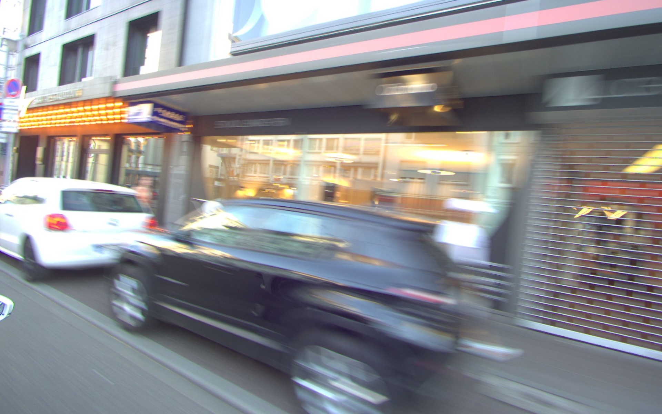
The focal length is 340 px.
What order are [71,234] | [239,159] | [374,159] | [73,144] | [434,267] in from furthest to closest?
[73,144]
[239,159]
[374,159]
[71,234]
[434,267]

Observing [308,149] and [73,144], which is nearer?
[308,149]

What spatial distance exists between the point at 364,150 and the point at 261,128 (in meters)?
2.72

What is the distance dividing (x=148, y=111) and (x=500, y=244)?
26.7ft

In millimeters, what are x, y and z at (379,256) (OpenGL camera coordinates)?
(318, -262, -2318)

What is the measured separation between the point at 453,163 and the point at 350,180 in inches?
345

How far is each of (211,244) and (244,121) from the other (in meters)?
6.10

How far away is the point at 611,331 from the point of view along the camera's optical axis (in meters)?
5.51

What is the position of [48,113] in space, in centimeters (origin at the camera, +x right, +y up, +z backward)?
(-946, 330, -1133)

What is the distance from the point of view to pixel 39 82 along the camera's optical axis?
586 inches

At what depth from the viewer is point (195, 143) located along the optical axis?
9342 mm

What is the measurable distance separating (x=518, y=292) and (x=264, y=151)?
846 centimetres

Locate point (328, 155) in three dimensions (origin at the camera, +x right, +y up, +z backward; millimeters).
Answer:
(-126, 1803, -10397)

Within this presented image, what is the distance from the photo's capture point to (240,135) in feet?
27.8

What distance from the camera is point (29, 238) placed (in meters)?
4.90

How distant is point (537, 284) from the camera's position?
517 centimetres

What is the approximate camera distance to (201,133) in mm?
9319

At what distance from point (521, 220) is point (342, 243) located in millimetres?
3937

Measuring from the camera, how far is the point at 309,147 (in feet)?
25.1

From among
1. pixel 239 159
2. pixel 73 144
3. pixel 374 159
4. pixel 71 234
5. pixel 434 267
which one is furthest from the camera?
pixel 73 144

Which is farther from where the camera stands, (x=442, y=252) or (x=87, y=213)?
(x=87, y=213)

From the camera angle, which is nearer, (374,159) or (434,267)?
(434,267)

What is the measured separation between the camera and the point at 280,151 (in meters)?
10.8
